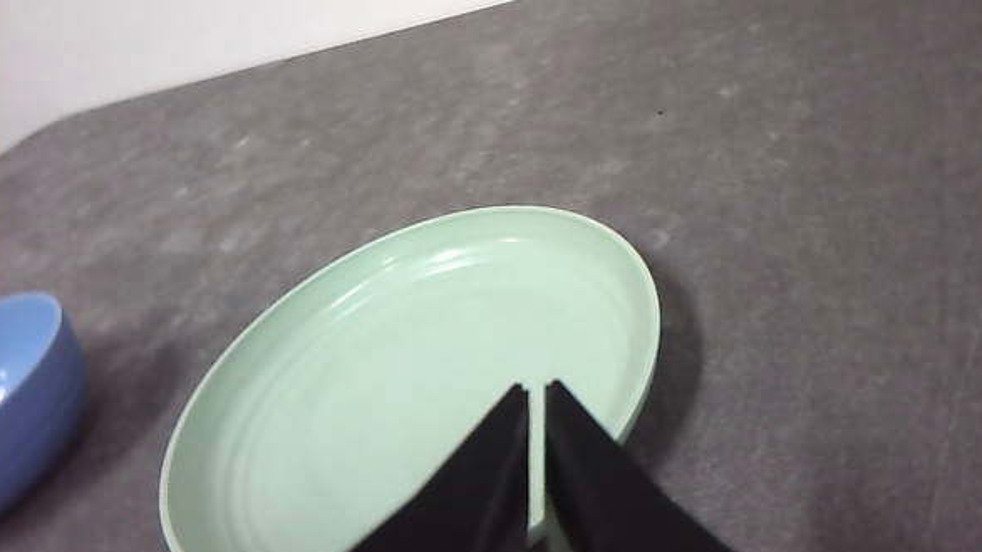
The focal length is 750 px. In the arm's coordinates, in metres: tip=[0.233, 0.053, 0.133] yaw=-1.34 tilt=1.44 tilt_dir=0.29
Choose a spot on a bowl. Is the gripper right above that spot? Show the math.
Bowl: at (22, 396)
Where the gripper would land: below the image
Offset right in the image ≈ -0.248 m
Offset up in the image ≈ 0.148 m
Image right, in the arm's axes = (cos(yaw), sin(yaw)) = (cos(-1.34), sin(-1.34)) = (0.229, -0.973)
Image up, in the arm's axes = (-sin(yaw), cos(yaw)) = (0.973, 0.229)
Move = offset right * image right + offset up * image up = -0.248 * (0.229, -0.973) + 0.148 * (0.973, 0.229) = (0.087, 0.275) m
New position = tip + move = (0.233, 0.053) + (0.087, 0.275) = (0.320, 0.328) m
Distance to move = sqrt(0.087^2 + 0.275^2) = 0.288 m
Lined up (within 0.02 m)? 0.288 >= 0.02, so no
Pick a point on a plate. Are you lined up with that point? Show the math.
Plate: at (403, 396)
Where the gripper would land: below the image
Offset right in the image ≈ -0.099 m
Offset up in the image ≈ 0.144 m
Image right, in the arm's axes = (cos(yaw), sin(yaw)) = (cos(-1.34), sin(-1.34)) = (0.229, -0.973)
Image up, in the arm's axes = (-sin(yaw), cos(yaw)) = (0.973, 0.229)
Move = offset right * image right + offset up * image up = -0.099 * (0.229, -0.973) + 0.144 * (0.973, 0.229) = (0.117, 0.129) m
New position = tip + move = (0.233, 0.053) + (0.117, 0.129) = (0.350, 0.182) m
Distance to move = sqrt(0.117^2 + 0.129^2) = 0.174 m
Lined up (within 0.02 m)? 0.174 >= 0.02, so no
